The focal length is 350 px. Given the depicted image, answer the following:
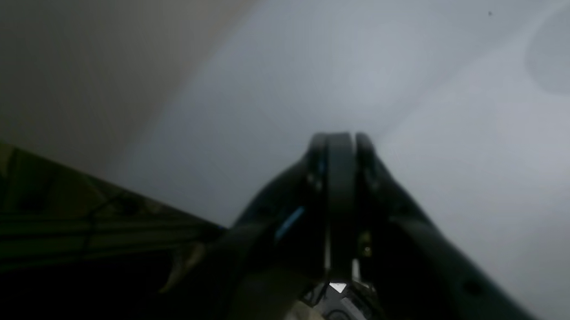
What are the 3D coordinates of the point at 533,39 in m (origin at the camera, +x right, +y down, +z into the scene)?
(0.135, -0.066, 0.175)

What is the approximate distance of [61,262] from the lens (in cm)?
50.0

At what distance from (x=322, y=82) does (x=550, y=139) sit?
132 mm

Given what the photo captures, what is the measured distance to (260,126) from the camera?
0.766 feet

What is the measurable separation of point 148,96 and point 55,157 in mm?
91

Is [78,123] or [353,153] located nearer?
[353,153]

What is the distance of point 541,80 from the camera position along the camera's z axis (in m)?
0.170

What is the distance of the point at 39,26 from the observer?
333 millimetres

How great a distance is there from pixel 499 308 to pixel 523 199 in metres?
0.141

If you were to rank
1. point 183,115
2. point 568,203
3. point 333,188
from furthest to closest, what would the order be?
point 183,115, point 568,203, point 333,188

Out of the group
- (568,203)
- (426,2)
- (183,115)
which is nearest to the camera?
(568,203)

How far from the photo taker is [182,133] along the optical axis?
257mm

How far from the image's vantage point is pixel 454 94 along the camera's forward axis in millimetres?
187

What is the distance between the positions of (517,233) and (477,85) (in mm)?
83

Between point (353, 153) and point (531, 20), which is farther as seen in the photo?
point (531, 20)

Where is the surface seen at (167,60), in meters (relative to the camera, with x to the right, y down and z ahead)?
(-0.083, -0.072, 0.274)

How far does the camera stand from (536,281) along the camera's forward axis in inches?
6.14

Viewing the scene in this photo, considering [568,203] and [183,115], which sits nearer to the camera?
[568,203]

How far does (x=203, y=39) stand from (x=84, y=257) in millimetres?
418

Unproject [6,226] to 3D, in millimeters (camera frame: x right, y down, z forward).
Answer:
(-311, 77, 442)

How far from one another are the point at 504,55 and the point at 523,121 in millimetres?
39

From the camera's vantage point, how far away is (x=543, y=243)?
15.7 centimetres

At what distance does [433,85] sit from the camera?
0.192 m
